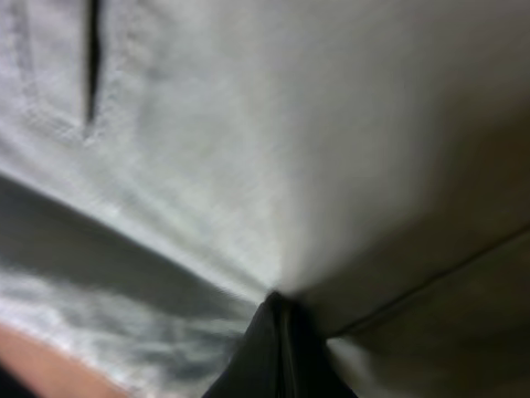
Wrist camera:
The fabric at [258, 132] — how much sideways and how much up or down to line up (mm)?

4 millimetres left / 50 millimetres up

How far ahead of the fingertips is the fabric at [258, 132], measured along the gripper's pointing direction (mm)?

About 11 millimetres

